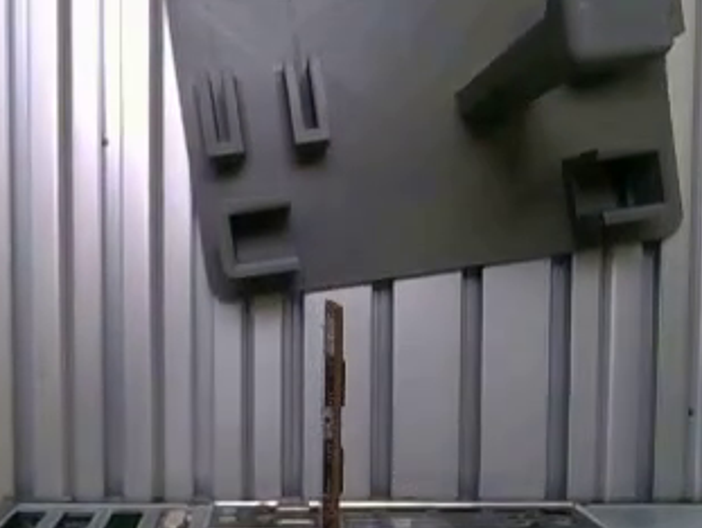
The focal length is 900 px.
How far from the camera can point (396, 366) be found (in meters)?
0.39

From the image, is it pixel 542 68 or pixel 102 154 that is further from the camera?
pixel 102 154

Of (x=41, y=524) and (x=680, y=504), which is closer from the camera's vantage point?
(x=41, y=524)

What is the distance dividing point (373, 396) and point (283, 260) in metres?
0.08

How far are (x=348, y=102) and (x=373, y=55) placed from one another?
0.073 feet

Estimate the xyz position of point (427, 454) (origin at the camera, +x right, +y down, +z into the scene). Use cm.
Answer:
(3.3, 8.4, 39.3)

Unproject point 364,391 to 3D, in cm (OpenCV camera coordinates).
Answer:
(0.5, 5.6, 38.9)

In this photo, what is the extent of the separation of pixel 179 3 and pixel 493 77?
0.445 feet

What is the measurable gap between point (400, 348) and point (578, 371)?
0.261 ft

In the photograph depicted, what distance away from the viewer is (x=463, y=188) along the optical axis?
390 millimetres

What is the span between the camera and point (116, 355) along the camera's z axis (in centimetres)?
37.9

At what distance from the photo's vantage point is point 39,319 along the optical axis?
14.74 inches

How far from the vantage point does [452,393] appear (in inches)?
15.53

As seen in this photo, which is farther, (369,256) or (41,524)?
(369,256)

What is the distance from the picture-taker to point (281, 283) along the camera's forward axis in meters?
0.38

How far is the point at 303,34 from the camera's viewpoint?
382 mm

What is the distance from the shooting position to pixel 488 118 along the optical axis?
384 millimetres

